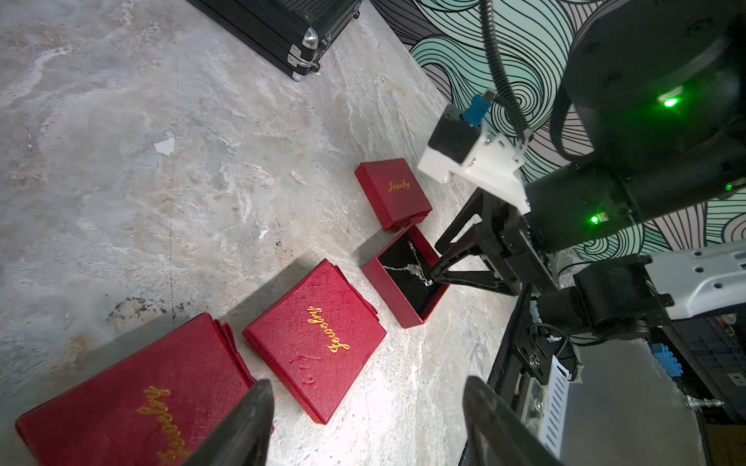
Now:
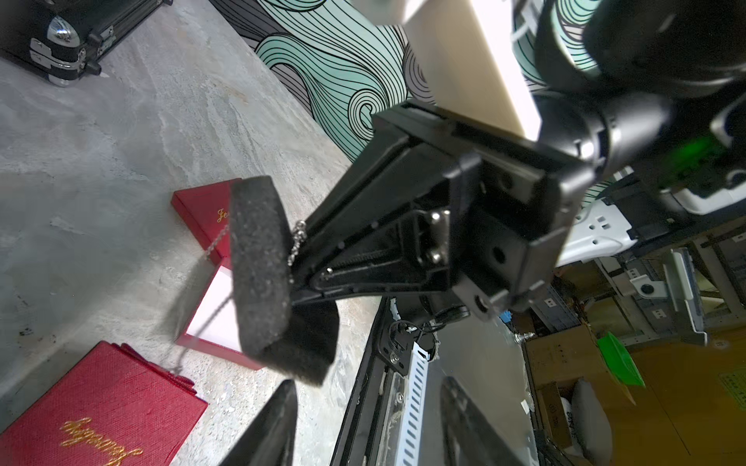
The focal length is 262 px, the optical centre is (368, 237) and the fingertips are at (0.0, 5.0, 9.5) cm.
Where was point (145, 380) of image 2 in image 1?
[349, 296]
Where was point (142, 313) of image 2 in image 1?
[337, 251]
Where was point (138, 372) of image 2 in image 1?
[346, 289]
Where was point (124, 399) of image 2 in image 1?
[339, 305]
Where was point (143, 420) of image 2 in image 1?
[349, 325]
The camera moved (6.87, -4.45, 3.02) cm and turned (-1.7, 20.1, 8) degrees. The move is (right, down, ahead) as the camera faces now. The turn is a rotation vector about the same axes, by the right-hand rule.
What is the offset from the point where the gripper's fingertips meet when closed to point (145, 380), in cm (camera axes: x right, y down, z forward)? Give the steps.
In image 1: (349, 296)
Lens distortion: small
Corrected for the turn = (349, 296) rotated by (1.7, -20.1, -8) degrees = (260, 302)
Disparity in x = 260 − 145 = 115 px
Pixels from centre = 260 − 368 = -108 px
Depth = (focal length × move right − pixels from centre × move ahead) ÷ disparity = (262 × 6.87 − (-108) × 3.02) ÷ 115 = (1799.94 − (-326.16)) ÷ 115 = 2126.1 ÷ 115 = 18.5 cm
Right of the camera ≈ -15.8 cm
Down from the camera ≈ 9.5 cm
Offset = (right, down, depth) − fingertips = (-15.8, 9.5, 18.5) − (0.0, 5.0, 9.5) = (-15.8, 4.5, 9.0) cm
Between the fingers? no
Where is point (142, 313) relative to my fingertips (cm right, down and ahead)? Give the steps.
In image 1: (337, 251)
Lens distortion: small
Corrected for the turn = (337, 251) rotated by (1.7, -20.1, -8) degrees = (238, 256)
Disparity in x = 238 − 142 = 96 px
Pixels from centre = 238 − 368 = -130 px
Depth = (focal length × move right − pixels from centre × move ahead) ÷ disparity = (262 × 6.87 − (-130) × 3.02) ÷ 96 = (1799.94 − (-392.6)) ÷ 96 = 2192.54 ÷ 96 = 22.8 cm
Right of the camera ≈ -19.7 cm
Down from the camera ≈ 6.2 cm
Offset = (right, down, depth) − fingertips = (-19.7, 6.2, 22.8) − (0.0, 5.0, 9.5) = (-19.7, 1.2, 13.3) cm
Between the fingers? no
